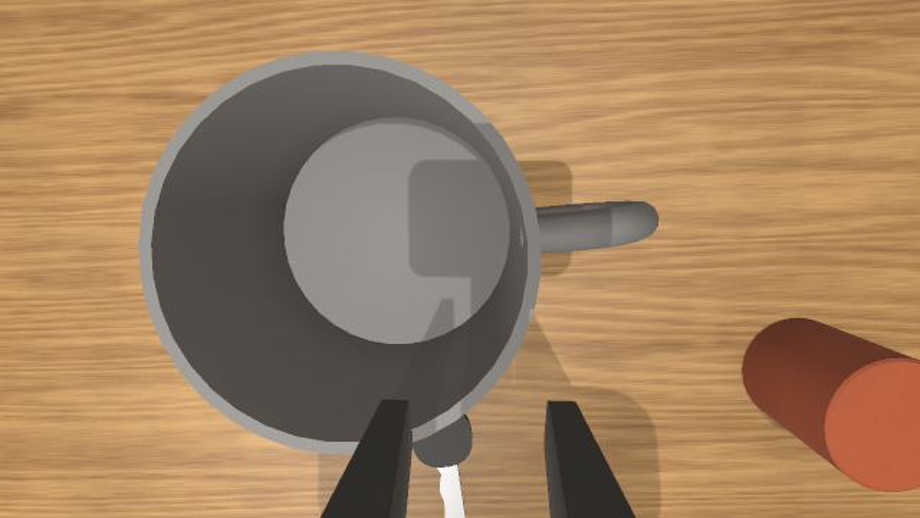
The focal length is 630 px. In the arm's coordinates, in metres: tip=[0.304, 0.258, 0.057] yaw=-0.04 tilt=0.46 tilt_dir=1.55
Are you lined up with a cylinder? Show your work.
Cylinder: at (840, 399)
Going straight down, the gripper lands at: (481, 286)
Error right in the picture: about 0.103 m
Error up in the picture: about -0.024 m
Picture right, in the arm's axes = (cos(yaw), sin(yaw)) = (cos(-0.04), sin(-0.04)) = (0.999, -0.040)
Picture up, in the arm's axes = (-sin(yaw), cos(yaw)) = (0.040, 0.999)
Move = error right * picture right + error up * picture up = 0.103 * (0.999, -0.040) + (-0.024) * (0.040, 0.999) = (0.102, -0.028) m
Target = tip + move = (0.304, 0.258) + (0.102, -0.028) = (0.406, 0.230) m
Length of the move = sqrt(0.102^2 + (-0.028)^2) = 0.106 m
Lined up (within 0.02 m)? 0.106 >= 0.02, so no
